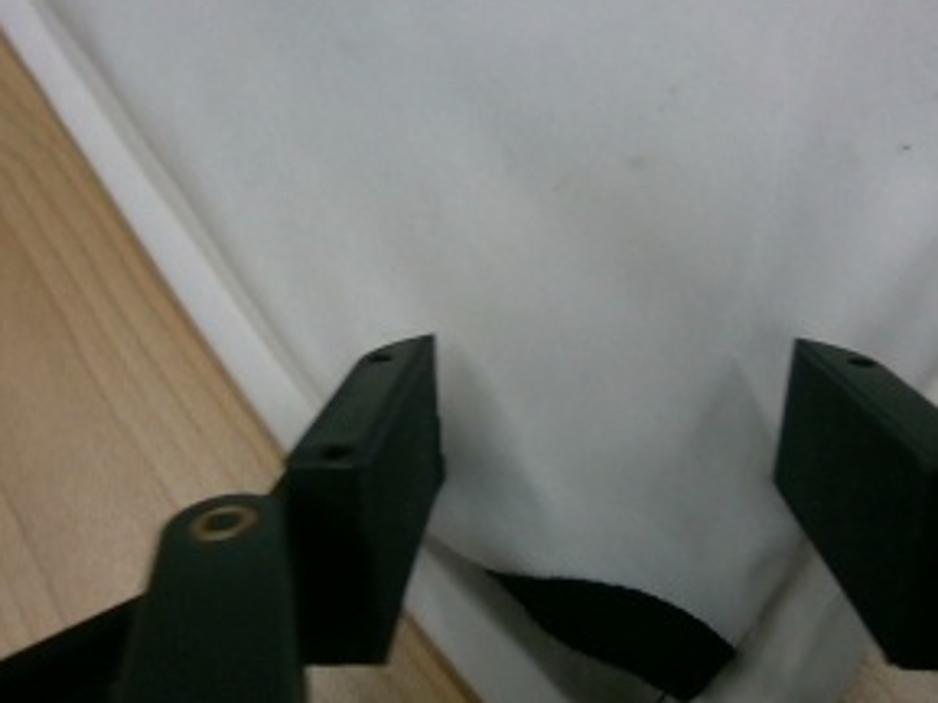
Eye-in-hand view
Prompt: Depth of the black-trimmed strap at (x=620, y=626) from the viewer, in cm? Tell me briefly.
Response: Somewhere near 8.9 cm.

Prompt: What would a ruler say the black-trimmed strap at (x=620, y=626) is, lengthwise, in cm? Tell me briefly.
Response: around 2.8 cm

Prompt: Depth of the white cloth at (x=626, y=167) from the viewer, in cm? Tell me briefly.
Response: Roughly 13.0 cm.

Prompt: How far is the white cloth at (x=626, y=167) away from the black-trimmed strap at (x=620, y=626), in cm? Answer in a sentence.
Response: The distance is about 8.0 cm.

